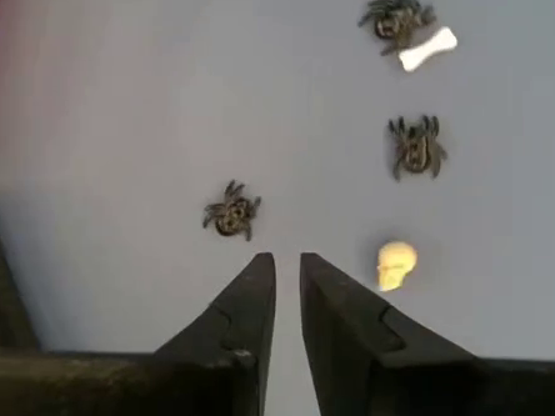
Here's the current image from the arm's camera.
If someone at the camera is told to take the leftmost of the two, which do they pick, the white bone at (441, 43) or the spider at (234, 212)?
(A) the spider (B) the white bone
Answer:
(A) the spider
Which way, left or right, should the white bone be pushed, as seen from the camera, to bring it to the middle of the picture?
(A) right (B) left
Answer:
(B) left
